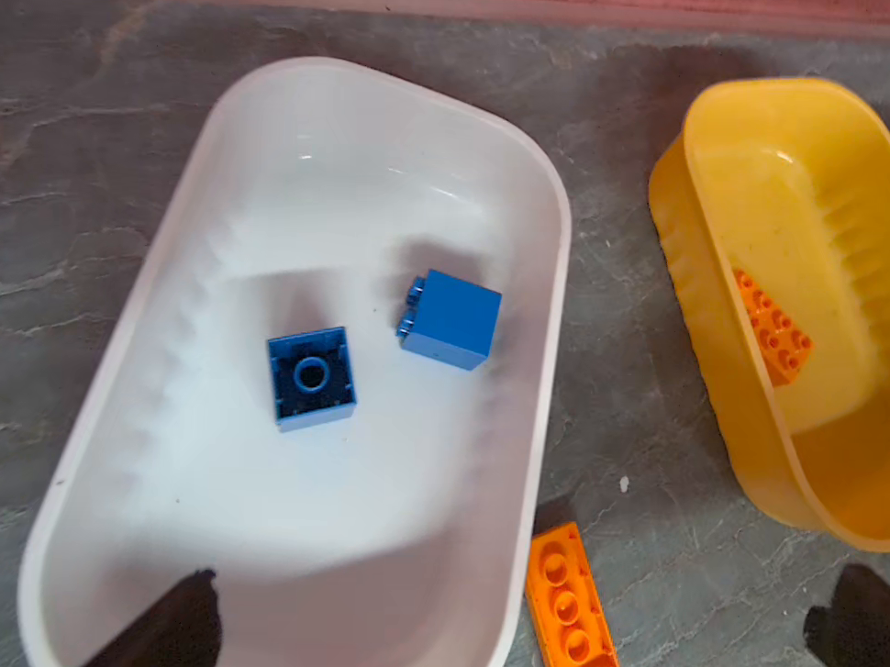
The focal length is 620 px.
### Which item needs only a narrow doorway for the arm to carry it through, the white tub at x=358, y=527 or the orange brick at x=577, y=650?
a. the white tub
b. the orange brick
b. the orange brick

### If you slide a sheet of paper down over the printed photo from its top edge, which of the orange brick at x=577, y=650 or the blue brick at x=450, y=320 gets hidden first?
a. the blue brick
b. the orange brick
a. the blue brick

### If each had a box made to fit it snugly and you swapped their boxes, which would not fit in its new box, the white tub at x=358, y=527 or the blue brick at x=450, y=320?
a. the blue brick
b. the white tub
b. the white tub

